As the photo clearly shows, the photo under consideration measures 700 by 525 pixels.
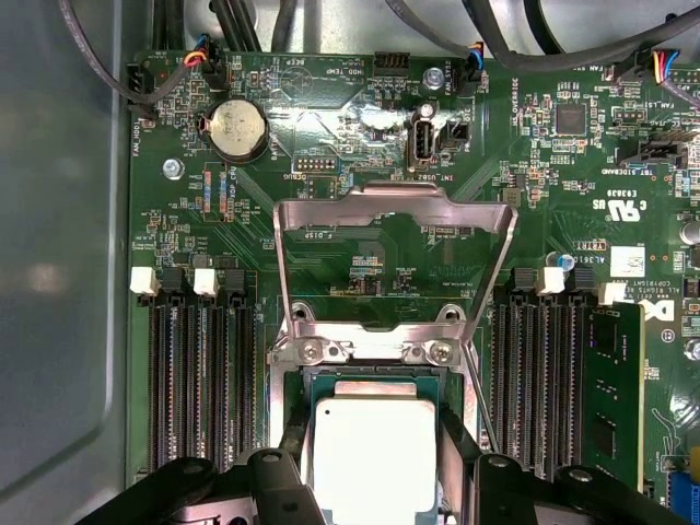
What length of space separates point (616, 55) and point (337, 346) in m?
0.14

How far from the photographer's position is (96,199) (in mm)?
141

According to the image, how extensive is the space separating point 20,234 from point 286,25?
125 millimetres

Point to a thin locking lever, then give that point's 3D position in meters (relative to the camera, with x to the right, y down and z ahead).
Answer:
(482, 403), at (0.049, 0.048, 0.156)

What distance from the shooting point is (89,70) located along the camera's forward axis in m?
0.13

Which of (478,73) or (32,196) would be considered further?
(478,73)

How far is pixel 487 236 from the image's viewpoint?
0.16m

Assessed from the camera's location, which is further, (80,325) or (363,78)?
(363,78)

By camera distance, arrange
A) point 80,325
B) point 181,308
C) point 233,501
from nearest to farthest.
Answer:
1. point 233,501
2. point 80,325
3. point 181,308

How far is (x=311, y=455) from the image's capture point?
14.7 centimetres

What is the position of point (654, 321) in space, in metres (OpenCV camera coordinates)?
(0.115, 0.019, 0.161)

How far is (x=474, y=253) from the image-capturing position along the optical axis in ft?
0.52

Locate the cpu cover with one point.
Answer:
(394, 208)

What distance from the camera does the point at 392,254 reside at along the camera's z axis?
0.521 feet

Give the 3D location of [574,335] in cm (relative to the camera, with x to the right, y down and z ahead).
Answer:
(8.1, 2.3, 15.4)

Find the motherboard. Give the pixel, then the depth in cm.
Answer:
(361, 120), 15.9 cm

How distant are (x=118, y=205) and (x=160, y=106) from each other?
3.9cm

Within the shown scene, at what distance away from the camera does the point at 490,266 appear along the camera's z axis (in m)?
0.16

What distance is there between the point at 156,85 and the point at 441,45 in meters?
0.10

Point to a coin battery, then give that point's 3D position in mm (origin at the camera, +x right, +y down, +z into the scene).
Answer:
[237,128], at (-39, -50, 153)

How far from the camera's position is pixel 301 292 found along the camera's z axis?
15.8cm
